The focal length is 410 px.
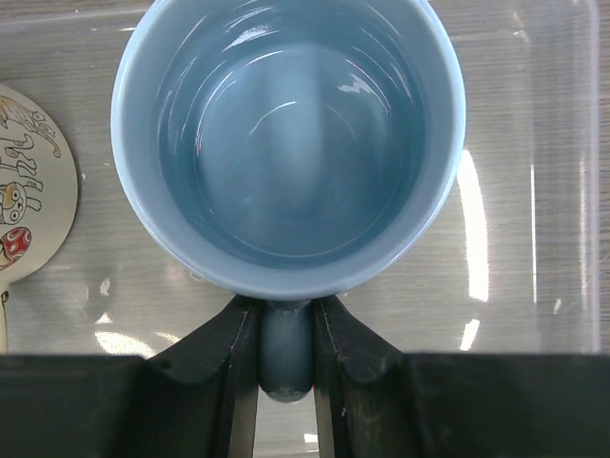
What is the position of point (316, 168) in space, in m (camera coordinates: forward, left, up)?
(0.142, -0.004, 0.021)

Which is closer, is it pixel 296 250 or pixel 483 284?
pixel 296 250

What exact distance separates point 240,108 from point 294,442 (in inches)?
6.79

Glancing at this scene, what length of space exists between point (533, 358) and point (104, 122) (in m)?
0.21

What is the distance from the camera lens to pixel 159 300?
0.673ft

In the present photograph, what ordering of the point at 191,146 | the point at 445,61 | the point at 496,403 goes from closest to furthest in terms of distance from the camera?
1. the point at 496,403
2. the point at 445,61
3. the point at 191,146

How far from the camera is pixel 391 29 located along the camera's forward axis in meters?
0.12

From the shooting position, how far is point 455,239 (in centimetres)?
20.6

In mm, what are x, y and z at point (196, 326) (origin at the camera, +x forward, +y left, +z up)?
(207, 56, -50)

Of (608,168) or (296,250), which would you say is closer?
(296,250)

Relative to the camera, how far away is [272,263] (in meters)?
0.13

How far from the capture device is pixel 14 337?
205 millimetres

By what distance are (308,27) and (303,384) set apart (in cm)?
10.8

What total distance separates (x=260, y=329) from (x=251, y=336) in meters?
0.02

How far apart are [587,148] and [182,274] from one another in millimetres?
209

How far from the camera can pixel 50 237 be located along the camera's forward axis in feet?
0.61

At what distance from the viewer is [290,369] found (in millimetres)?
114

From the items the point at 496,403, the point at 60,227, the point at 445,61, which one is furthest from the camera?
the point at 60,227

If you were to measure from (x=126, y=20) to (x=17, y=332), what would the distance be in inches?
6.56

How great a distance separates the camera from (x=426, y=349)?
210 millimetres

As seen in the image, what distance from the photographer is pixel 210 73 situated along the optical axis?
13.3 cm

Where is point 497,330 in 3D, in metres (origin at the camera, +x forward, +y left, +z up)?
(0.210, -0.099, -0.052)

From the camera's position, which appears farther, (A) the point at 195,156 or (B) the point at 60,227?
(B) the point at 60,227
